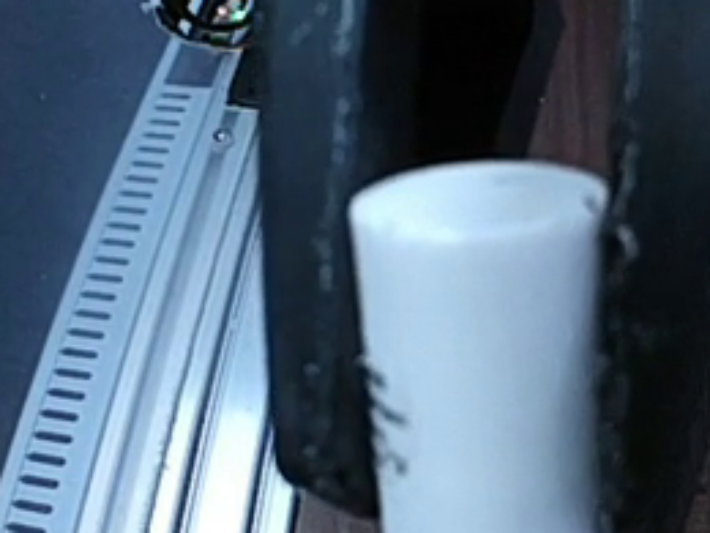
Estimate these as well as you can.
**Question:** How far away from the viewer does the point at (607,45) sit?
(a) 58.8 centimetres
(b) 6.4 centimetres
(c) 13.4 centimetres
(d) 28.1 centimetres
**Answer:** (a)

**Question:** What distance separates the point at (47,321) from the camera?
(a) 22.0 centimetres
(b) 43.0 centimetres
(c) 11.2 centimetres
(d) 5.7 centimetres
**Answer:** (b)

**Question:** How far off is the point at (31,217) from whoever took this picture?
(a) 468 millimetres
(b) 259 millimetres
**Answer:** (a)

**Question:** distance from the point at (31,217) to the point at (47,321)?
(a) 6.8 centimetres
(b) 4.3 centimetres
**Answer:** (a)

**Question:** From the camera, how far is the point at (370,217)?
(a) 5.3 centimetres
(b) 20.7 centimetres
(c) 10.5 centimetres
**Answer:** (a)

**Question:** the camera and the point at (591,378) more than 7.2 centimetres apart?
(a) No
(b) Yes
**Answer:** (a)

